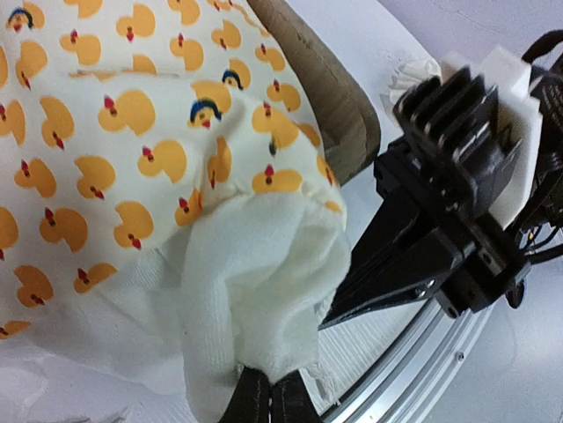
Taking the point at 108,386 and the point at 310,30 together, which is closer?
the point at 310,30

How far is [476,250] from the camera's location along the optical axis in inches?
4.75

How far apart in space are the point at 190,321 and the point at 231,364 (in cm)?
1.9

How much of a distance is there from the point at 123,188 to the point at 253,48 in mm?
92

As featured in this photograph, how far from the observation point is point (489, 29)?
40.7 centimetres

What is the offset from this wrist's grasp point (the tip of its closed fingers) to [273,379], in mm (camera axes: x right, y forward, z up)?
(1, -21, 6)

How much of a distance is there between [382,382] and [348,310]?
17.2 cm

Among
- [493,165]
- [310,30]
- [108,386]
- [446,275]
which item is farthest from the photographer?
[108,386]

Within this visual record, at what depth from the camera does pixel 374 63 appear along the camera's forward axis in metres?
0.416

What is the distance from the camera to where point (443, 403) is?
0.246 meters

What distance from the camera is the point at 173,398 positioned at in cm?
19.0

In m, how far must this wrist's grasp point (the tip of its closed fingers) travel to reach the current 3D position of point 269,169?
0.067

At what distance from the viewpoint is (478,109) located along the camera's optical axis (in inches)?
2.34

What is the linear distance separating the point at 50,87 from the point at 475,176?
14.6cm

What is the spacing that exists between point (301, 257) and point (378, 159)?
83 millimetres

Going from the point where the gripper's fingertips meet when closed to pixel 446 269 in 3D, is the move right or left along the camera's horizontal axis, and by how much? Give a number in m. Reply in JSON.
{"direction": "right", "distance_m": 0.076}

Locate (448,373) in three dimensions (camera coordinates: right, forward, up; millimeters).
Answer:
(192, 259, -184)

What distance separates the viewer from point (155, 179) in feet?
0.341

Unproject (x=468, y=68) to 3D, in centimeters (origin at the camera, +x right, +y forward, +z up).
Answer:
(5.2, 6.3, 3.7)

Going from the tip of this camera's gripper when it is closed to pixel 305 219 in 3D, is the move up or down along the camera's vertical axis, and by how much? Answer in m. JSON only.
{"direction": "up", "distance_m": 0.048}

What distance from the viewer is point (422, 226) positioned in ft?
0.441

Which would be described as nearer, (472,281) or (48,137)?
(48,137)

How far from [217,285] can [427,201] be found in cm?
10.3

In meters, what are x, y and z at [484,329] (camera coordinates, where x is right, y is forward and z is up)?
(0.268, 0.297, -0.156)

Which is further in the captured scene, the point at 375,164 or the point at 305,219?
the point at 375,164

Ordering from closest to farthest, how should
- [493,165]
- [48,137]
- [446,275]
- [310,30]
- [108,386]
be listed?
[493,165] < [48,137] < [446,275] < [310,30] < [108,386]

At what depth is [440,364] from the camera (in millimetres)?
260
